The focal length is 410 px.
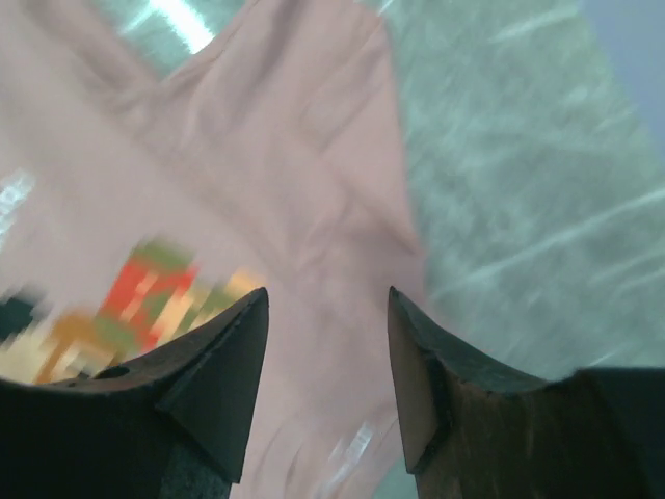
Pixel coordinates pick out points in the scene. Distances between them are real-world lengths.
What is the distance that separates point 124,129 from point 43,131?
1.88 inches

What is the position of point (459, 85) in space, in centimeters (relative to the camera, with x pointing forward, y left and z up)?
(26.7, -7.8, 10.6)

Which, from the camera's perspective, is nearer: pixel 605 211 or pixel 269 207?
pixel 269 207

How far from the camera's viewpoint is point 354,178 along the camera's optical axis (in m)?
0.27

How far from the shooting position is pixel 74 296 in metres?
0.27

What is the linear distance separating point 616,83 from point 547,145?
62mm

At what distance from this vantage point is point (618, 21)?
0.27 m

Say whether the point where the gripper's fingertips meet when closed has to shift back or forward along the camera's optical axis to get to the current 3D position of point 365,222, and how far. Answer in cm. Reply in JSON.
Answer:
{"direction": "forward", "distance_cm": 13.0}

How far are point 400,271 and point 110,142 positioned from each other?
20.6 centimetres

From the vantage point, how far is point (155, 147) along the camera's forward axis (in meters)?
0.26

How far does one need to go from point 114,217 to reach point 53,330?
8.9 centimetres

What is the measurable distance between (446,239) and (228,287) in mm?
155

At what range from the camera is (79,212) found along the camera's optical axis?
0.26 metres

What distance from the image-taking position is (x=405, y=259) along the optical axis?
0.946ft

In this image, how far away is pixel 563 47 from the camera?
268mm

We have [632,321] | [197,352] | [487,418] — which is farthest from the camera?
[632,321]

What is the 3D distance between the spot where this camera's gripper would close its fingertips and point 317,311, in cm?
14.2

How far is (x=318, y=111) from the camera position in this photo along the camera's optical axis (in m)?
0.26

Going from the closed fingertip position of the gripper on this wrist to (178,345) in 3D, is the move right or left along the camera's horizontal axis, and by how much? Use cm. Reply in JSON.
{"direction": "left", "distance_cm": 3.2}

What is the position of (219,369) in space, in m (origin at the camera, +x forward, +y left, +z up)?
(0.092, 0.027, -0.027)

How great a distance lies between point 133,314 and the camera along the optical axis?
277 millimetres

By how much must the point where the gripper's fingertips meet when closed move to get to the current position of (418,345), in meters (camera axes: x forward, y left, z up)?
(-0.057, -0.023, -0.004)

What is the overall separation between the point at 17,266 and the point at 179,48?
17.3 centimetres

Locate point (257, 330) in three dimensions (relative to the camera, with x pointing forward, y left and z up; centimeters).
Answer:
(13.1, 2.7, -2.6)

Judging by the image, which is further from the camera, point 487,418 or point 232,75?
point 232,75

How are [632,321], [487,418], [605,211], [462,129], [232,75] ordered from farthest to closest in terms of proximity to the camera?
[632,321], [605,211], [462,129], [232,75], [487,418]
